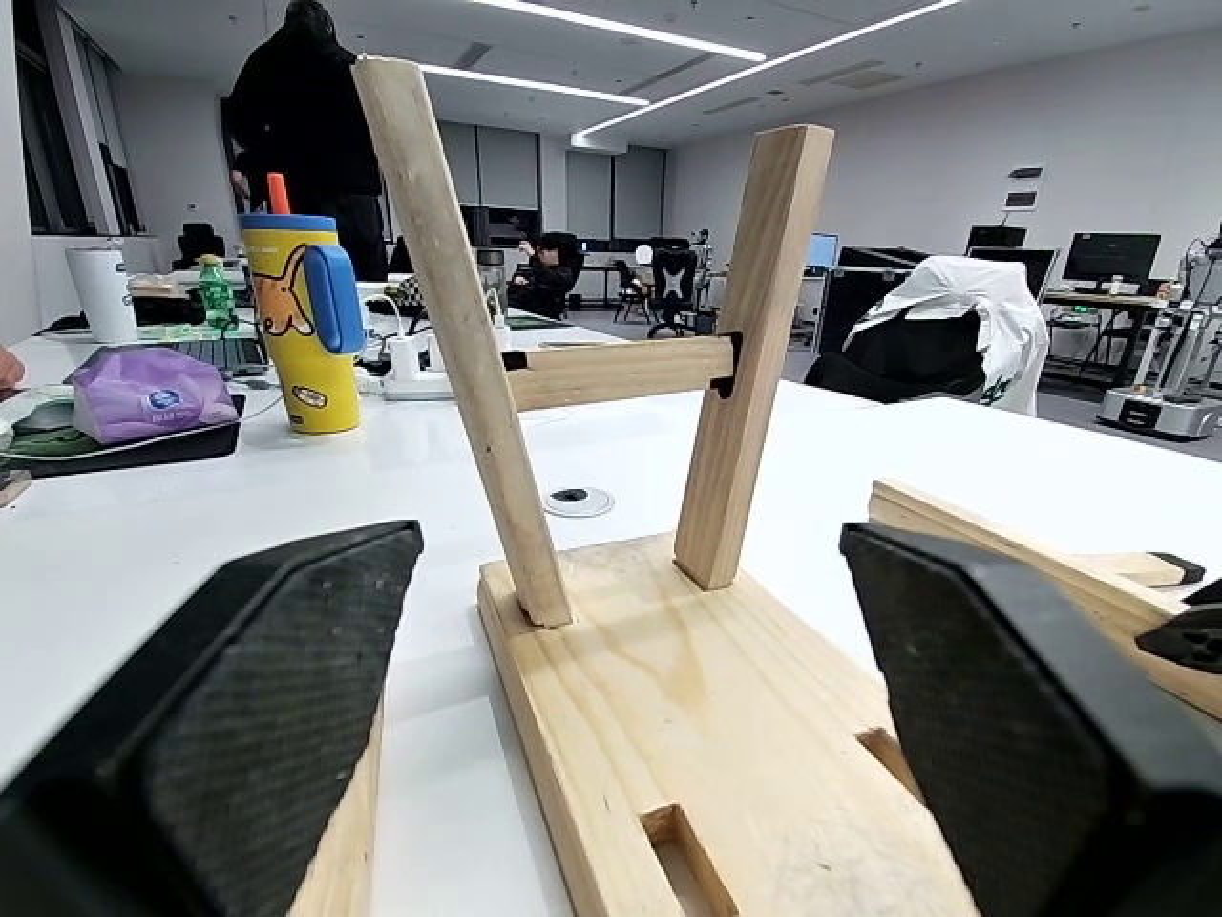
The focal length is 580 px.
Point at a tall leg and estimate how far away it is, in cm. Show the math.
Location: (791, 157)
Edges: (696, 581), (797, 128)
Apparent span = sqrt((797 - 696)^2 + (581 - 128)^2) = 464 px
Physical span ≈ 20.3 cm
Depth = focal length * physical span / apparent span = 580 * 20.3 / 464 = 25.4 cm
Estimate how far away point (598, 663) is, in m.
0.234
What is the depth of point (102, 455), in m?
0.540
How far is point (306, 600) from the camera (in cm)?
6.6
